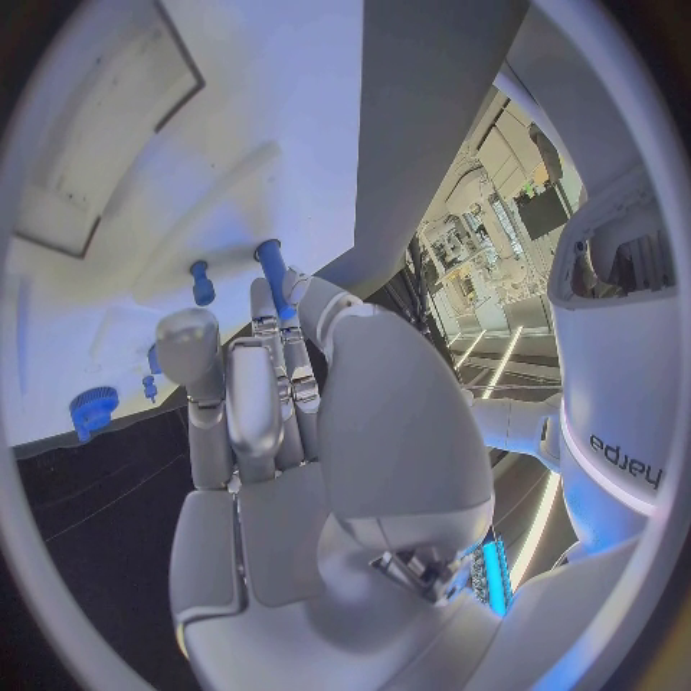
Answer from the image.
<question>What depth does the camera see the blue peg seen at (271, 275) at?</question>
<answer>13.0 centimeters, roughly.</answer>
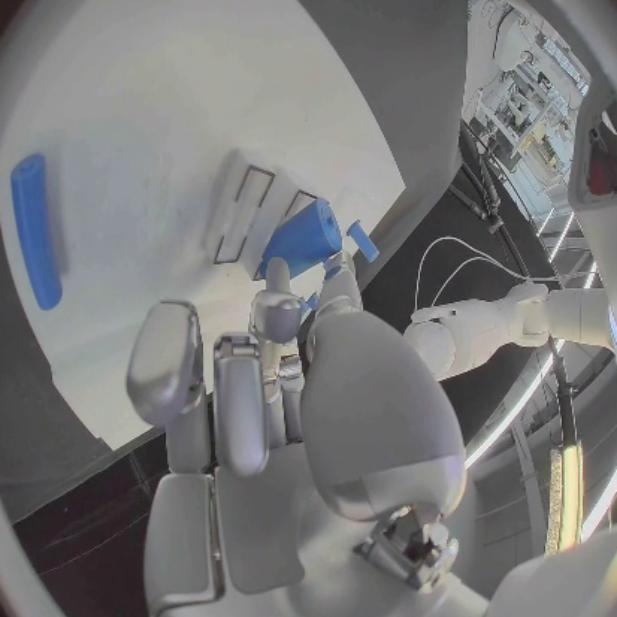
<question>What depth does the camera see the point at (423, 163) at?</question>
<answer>26.1 centimeters, roughly.</answer>
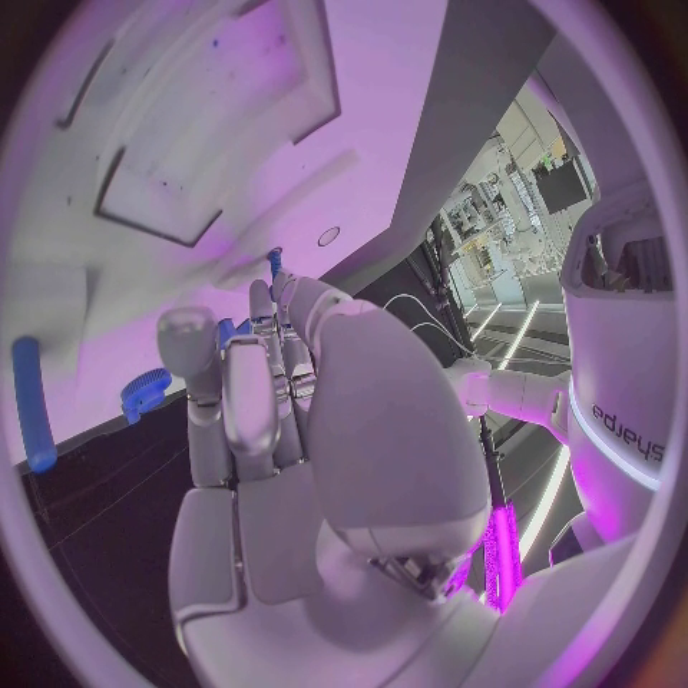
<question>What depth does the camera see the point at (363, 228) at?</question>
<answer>20.5 centimeters, roughly.</answer>
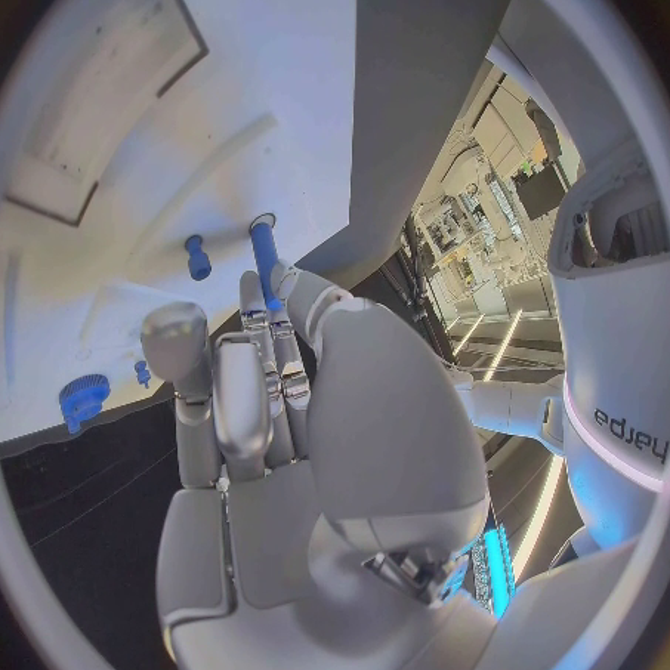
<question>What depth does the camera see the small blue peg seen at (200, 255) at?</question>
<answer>9.8 centimeters, roughly.</answer>
